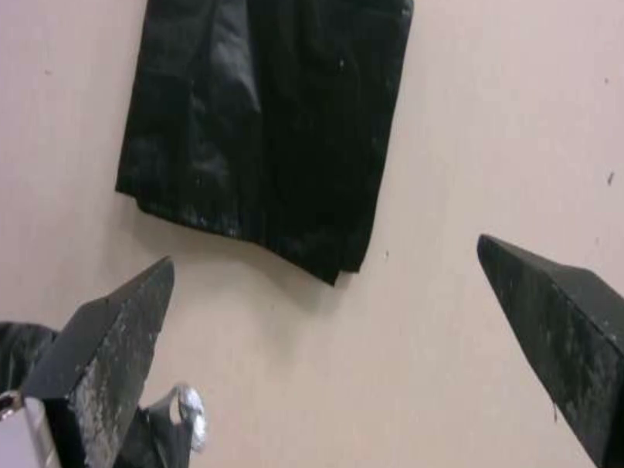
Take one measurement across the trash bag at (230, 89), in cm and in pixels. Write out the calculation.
Actual span: about 30.8 cm
Opposite edges: (136, 74), (392, 117)
Apparent span = sqrt((392 - 136)^2 + (117 - 74)^2) = 260 px
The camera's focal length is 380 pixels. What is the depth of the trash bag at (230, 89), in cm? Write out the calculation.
Depth = focal length * actual span / apparent span = 380 * 30.8 / 260 = 45.0 cm
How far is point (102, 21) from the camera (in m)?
0.497
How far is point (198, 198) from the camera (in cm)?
46.8
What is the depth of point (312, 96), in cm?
44.3
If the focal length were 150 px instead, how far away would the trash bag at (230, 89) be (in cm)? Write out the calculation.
Depth = focal length * actual span / apparent span = 150 * 30.8 / 260 = 17.8 cm
